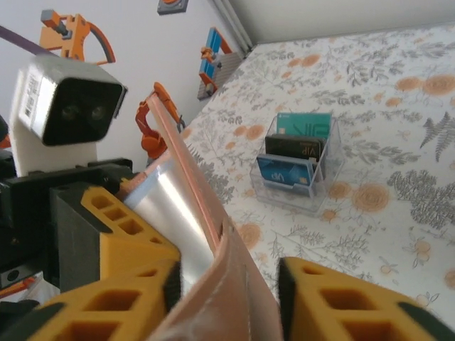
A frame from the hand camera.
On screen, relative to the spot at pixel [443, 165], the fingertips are lower.
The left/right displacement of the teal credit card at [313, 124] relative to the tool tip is 11.6 centimetres to the right.
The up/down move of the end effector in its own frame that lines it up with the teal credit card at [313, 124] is 4.1 centimetres down.
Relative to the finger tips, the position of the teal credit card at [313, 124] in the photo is higher.
